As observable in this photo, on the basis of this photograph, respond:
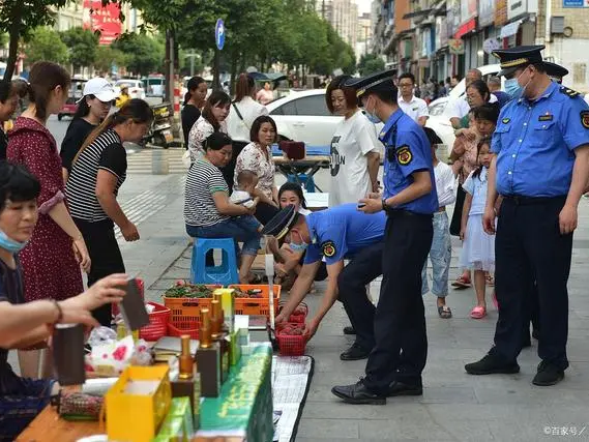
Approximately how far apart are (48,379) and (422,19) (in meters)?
69.3

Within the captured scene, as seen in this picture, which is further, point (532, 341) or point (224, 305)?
point (532, 341)

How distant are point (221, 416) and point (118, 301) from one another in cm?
63

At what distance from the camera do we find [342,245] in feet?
23.3

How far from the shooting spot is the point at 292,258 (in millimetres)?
7859

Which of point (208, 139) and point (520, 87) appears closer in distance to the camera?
point (520, 87)

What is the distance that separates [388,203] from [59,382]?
10.4 feet

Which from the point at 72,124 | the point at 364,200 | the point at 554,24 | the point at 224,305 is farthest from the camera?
the point at 554,24

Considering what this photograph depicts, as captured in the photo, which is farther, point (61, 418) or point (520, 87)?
point (520, 87)

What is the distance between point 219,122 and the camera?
37.3ft

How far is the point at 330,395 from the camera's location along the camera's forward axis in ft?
22.2

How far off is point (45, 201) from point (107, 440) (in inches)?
112

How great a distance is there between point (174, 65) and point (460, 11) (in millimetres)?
16622

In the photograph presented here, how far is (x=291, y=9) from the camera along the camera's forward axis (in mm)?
66813

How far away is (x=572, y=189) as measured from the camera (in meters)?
6.65

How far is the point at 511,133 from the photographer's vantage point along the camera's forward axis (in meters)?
6.95

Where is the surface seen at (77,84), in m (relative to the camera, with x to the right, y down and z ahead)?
(-10.62, -6.68, 53.60)

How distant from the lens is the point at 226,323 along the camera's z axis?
4982 millimetres

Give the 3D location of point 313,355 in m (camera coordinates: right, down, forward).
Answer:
(0.13, 0.96, 7.80)

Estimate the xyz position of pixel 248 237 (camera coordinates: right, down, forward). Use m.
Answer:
(-0.40, 0.15, 9.68)

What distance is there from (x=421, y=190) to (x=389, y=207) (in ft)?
0.74

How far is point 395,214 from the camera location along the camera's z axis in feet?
21.1

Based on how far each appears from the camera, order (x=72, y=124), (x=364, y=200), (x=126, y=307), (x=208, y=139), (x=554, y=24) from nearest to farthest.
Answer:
(x=126, y=307), (x=364, y=200), (x=72, y=124), (x=208, y=139), (x=554, y=24)
